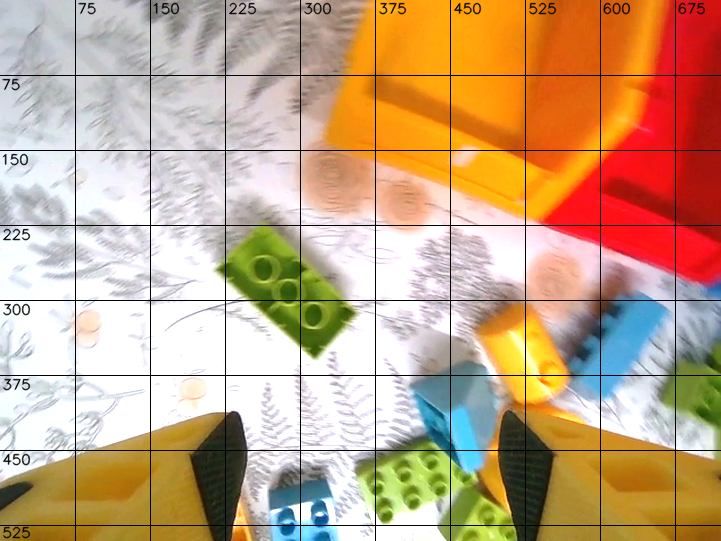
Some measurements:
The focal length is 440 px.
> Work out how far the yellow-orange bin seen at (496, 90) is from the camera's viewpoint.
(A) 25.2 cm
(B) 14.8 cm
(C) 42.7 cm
A
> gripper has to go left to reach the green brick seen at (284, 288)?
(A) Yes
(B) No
A
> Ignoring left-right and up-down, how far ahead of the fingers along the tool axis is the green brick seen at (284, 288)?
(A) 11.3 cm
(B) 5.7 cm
A
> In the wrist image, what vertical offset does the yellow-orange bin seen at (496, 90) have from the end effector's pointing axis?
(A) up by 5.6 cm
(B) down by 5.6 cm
A
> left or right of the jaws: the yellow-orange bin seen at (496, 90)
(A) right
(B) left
A
